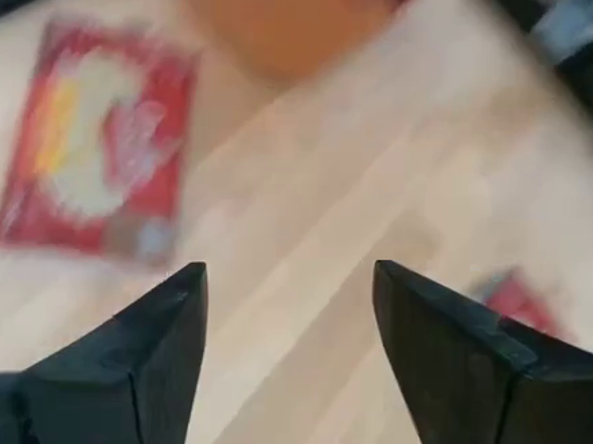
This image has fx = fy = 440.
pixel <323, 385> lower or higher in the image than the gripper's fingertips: lower
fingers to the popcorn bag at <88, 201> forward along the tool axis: 15.9 centimetres
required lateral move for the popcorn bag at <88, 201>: left
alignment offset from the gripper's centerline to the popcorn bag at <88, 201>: left 11.5 centimetres / down 3.5 centimetres
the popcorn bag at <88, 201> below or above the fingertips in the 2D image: above
